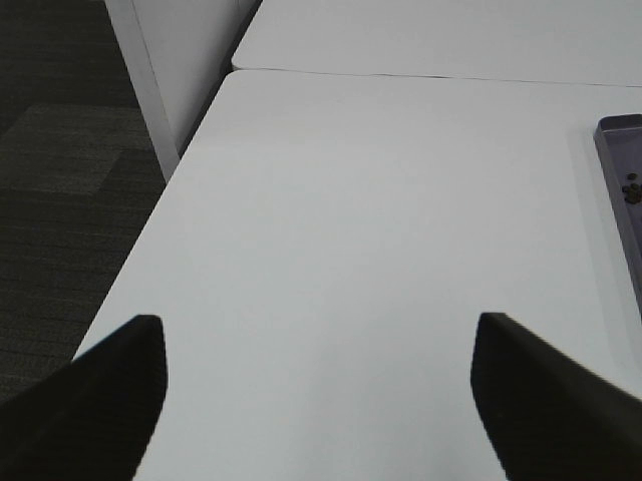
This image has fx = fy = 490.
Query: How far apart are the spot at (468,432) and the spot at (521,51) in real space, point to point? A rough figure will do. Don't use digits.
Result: Twenty-one inches.
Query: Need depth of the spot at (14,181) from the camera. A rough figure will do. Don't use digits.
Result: Sixty-two inches.
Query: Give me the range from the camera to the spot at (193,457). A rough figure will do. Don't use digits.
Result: Fourteen inches.
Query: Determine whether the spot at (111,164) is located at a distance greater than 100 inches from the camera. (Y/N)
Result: N.
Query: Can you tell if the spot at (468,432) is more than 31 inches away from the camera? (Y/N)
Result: N.
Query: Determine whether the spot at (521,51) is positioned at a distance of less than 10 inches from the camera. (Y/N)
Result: N.
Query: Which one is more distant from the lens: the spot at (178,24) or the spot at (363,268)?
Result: The spot at (178,24).
